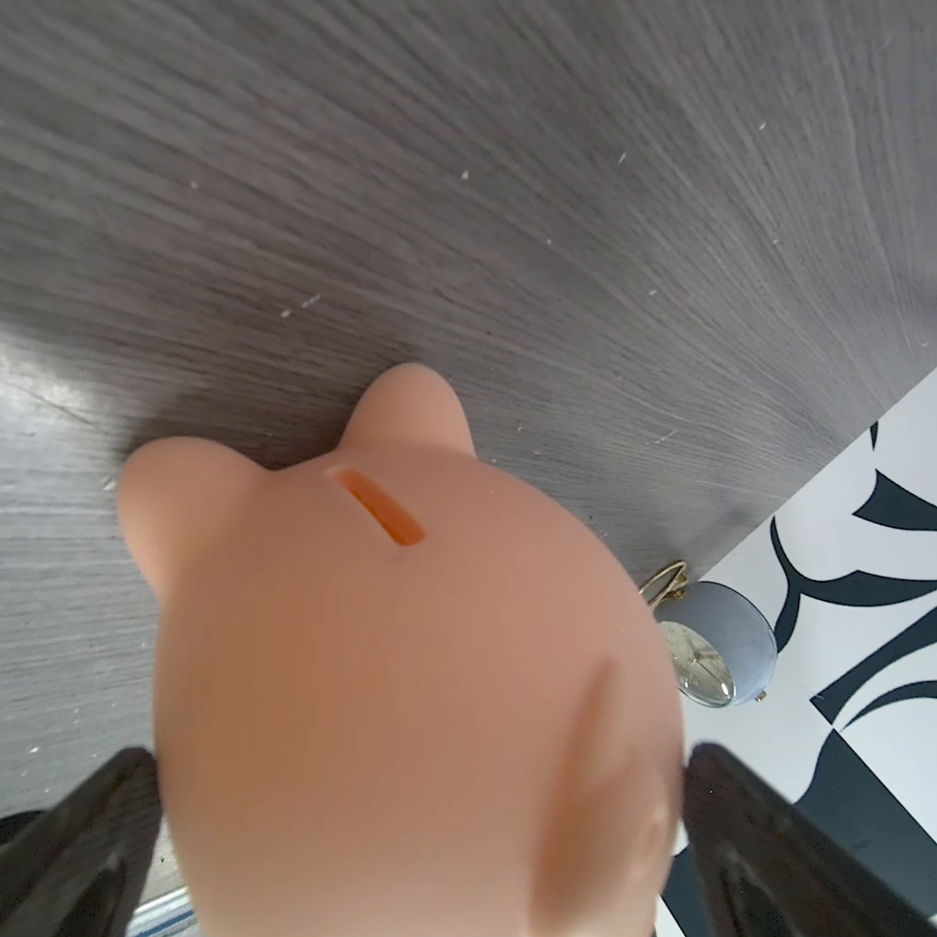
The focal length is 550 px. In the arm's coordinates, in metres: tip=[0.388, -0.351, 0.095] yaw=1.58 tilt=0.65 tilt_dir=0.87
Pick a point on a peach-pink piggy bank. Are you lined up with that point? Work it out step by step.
Peach-pink piggy bank: pixel (419, 719)
Going straight down, the gripper lands at: (258, 469)
Gap right in the picture ≈ 0.002 m
Gap up in the picture ≈ 0.026 m, after correcting for the viewing angle (in raw pixels, the point is below the landing spot)
Picture right, in the arm's axes = (cos(yaw), sin(yaw)) = (cos(1.58), sin(1.58)) = (-0.009, 1.000)
Picture up, in the arm's axes = (-sin(yaw), cos(yaw)) = (-1.000, -0.009)
Move = gap right × picture right + gap up × picture up = 0.002 × (-0.009, 1.000) + 0.026 × (-1.000, -0.009) = (-0.026, 0.002) m
New position = tip + move = (0.388, -0.351) + (-0.026, 0.002) = (0.362, -0.349) m
Length of the move = √((-0.026)² + 0.002²) = 0.026 m
Lined up (within 0.02 m)? 0.026 ≥ 0.02, so no
